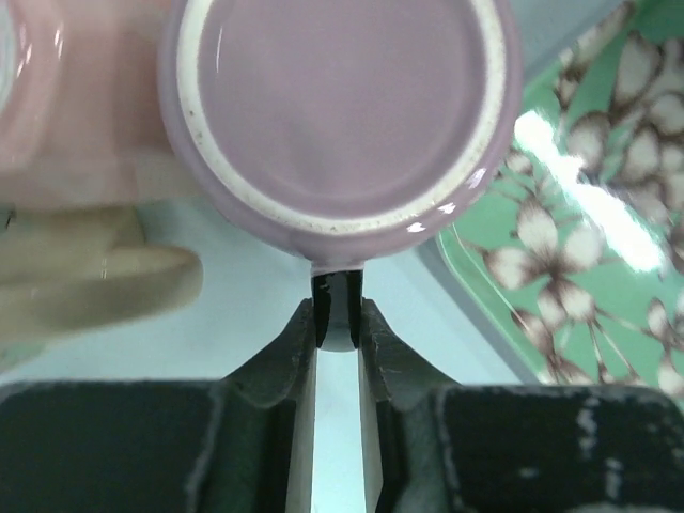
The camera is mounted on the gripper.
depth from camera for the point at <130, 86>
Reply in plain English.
About 9.6 centimetres from the camera.
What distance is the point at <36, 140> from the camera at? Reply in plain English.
The camera is 9.1 centimetres from the point at <36, 140>.
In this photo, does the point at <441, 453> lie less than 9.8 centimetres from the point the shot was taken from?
Yes.
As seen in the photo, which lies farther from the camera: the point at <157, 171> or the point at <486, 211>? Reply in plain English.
The more distant is the point at <486, 211>.
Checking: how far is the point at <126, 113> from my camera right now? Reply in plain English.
About 9.7 centimetres.
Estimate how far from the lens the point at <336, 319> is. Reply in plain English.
Roughly 12.3 centimetres.
